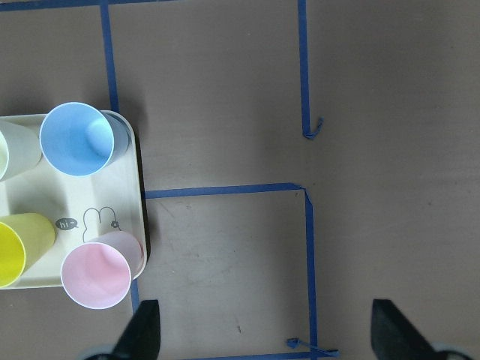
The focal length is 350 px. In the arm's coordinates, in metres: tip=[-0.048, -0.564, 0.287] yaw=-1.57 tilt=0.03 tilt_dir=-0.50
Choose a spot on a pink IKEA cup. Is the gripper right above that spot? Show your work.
Pink IKEA cup: pixel (99, 269)
Spot straight below the gripper: (249, 205)
Offset right in the image ≈ -0.195 m
Offset up in the image ≈ -0.076 m
Image right, in the arm's axes = (cos(yaw), sin(yaw)) = (cos(-1.57), sin(-1.57)) = (0.001, -1.000)
Image up, in the arm's axes = (-sin(yaw), cos(yaw)) = (1.000, 0.001)
Move = offset right * image right + offset up * image up = -0.195 * (0.001, -1.000) + (-0.076) * (1.000, 0.001) = (-0.076, 0.195) m
New position = tip + move = (-0.048, -0.564) + (-0.076, 0.195) = (-0.124, -0.369) m
Distance to move = sqrt((-0.076)^2 + 0.195^2) = 0.209 m
Lined up (within 0.02 m)? 0.209 >= 0.02, so no
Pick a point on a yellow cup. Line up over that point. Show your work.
Yellow cup: pixel (27, 234)
Spot straight below the gripper: (249, 205)
Offset right in the image ≈ -0.252 m
Offset up in the image ≈ -0.016 m
Image right, in the arm's axes = (cos(yaw), sin(yaw)) = (cos(-1.57), sin(-1.57)) = (0.001, -1.000)
Image up, in the arm's axes = (-sin(yaw), cos(yaw)) = (1.000, 0.001)
Move = offset right * image right + offset up * image up = -0.252 * (0.001, -1.000) + (-0.016) * (1.000, 0.001) = (-0.016, 0.252) m
New position = tip + move = (-0.048, -0.564) + (-0.016, 0.252) = (-0.064, -0.312) m
Distance to move = sqrt((-0.016)^2 + 0.252^2) = 0.253 m
Lined up before the move (within 0.02 m)? 0.253 >= 0.02, so no
